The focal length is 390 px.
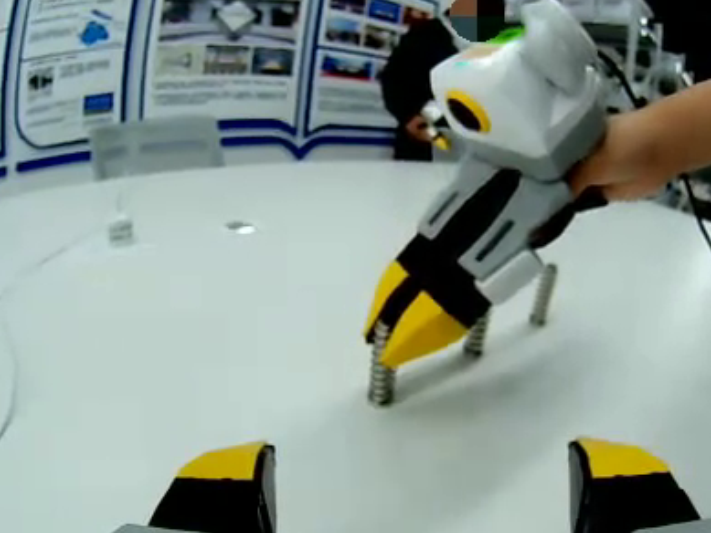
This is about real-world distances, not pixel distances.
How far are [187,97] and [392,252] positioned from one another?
1932mm

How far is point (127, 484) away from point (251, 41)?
2.31 metres

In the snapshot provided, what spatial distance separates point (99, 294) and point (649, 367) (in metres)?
0.52

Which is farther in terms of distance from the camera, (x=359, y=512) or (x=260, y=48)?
(x=260, y=48)

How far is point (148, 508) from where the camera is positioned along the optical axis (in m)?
0.14

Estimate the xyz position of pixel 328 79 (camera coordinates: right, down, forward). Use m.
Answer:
(-0.206, -1.183, 2.260)

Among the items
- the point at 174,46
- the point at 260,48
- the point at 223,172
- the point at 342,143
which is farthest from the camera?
the point at 342,143

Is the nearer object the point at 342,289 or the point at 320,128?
the point at 342,289

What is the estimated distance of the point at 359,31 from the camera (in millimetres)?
2212

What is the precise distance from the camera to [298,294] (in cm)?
36.4

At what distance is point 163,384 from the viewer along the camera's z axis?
23.0 centimetres

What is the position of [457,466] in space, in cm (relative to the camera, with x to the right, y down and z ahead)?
(5.2, 10.9, 18.4)

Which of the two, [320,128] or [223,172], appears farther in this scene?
[320,128]

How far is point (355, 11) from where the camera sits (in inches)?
83.96

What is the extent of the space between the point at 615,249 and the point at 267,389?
0.62 meters

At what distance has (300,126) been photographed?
230.6 cm

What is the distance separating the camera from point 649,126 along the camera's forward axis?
0.16 metres

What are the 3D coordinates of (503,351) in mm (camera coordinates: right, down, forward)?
(117, 69, 288)

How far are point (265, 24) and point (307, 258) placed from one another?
2.08 metres

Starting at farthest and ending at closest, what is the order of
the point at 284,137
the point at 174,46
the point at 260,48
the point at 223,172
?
the point at 284,137 > the point at 260,48 > the point at 174,46 > the point at 223,172

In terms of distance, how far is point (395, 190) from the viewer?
851 mm

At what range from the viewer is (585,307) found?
0.36m

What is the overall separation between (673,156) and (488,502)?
0.22m
